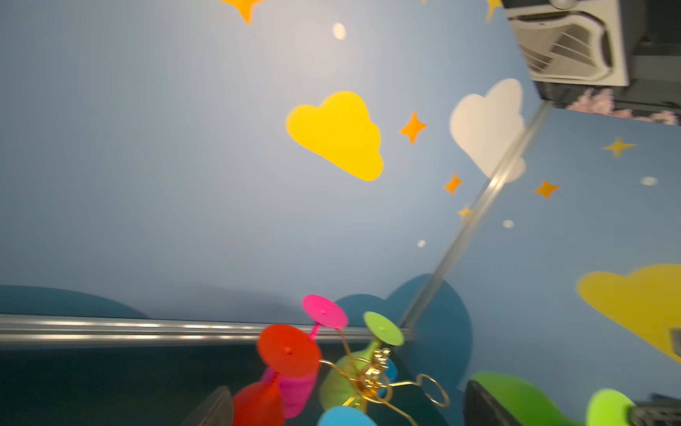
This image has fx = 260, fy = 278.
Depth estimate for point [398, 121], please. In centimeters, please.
61.0 cm

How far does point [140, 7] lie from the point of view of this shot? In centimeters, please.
36.4 cm

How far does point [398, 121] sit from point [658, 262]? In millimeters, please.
657 mm

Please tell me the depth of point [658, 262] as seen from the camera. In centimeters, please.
56.9 cm

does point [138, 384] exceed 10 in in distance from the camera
yes

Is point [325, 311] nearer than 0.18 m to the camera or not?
no

